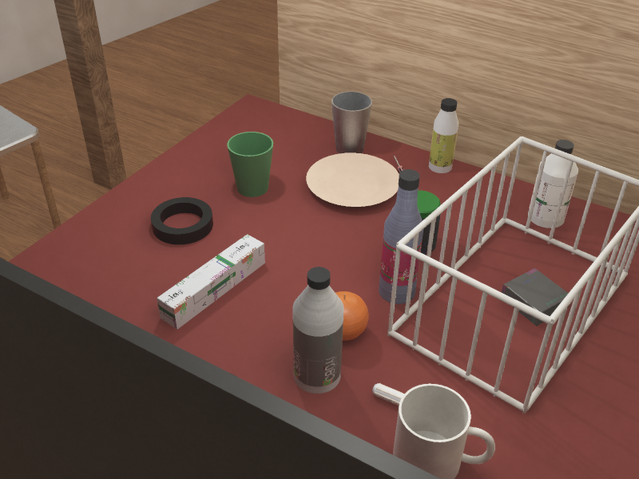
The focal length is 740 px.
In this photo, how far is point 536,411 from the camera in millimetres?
1031

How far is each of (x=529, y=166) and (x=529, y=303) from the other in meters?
0.545

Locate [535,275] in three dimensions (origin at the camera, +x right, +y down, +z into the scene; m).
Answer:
(0.353, 0.059, 1.206)

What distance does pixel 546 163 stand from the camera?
1.296m

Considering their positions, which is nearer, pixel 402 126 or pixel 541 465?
pixel 541 465

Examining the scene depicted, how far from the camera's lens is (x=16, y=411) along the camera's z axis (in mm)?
1052

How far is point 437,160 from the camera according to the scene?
4.818ft

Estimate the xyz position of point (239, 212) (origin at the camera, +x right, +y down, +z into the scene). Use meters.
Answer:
(-0.149, -0.050, 1.375)

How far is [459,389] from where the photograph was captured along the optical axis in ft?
3.477

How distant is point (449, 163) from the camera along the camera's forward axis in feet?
4.835

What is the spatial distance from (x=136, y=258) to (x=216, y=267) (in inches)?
6.78

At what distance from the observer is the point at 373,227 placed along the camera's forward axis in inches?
53.03

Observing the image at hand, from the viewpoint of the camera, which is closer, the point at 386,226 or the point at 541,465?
the point at 541,465

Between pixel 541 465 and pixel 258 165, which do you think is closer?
pixel 541 465

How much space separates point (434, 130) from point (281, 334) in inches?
21.66

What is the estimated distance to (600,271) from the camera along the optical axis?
3.453 feet

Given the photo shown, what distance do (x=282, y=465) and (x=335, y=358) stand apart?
0.996ft
